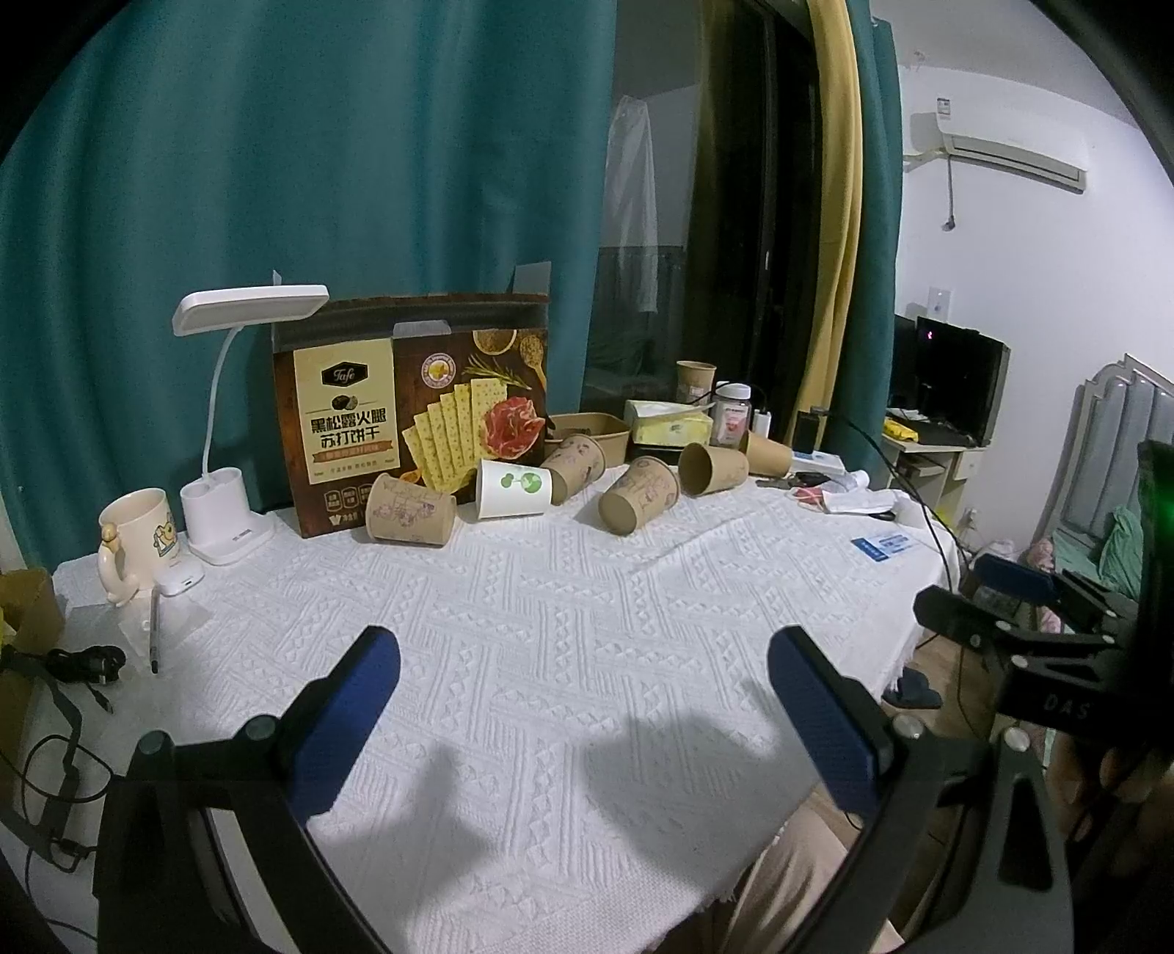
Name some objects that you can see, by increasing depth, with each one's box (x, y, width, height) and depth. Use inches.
1. white desk lamp: [172, 273, 157, 292], 15.8 in
2. brown paper cup: [365, 473, 91, 73], 17.3 in
3. brown cracker box: [272, 293, 276, 243], 18.7 in
4. white paper cup: [476, 459, 77, 61], 19.9 in
5. blue and white card: [851, 532, 63, 30], 19.9 in
6. brown paper cup: [598, 456, 81, 79], 20.1 in
7. white paper cup: [894, 491, 34, 38], 22.0 in
8. brown paper cup: [543, 434, 63, 72], 22.7 in
9. brown paper cup: [678, 443, 70, 53], 24.3 in
10. brown paper cup: [740, 432, 52, 45], 26.1 in
11. yellow tissue pack: [624, 400, 88, 48], 26.7 in
12. white plastic bottle: [710, 382, 41, 66], 30.8 in
13. brown paper cup: [677, 360, 39, 43], 30.9 in
14. black computer monitor: [888, 315, 30, 94], 57.8 in

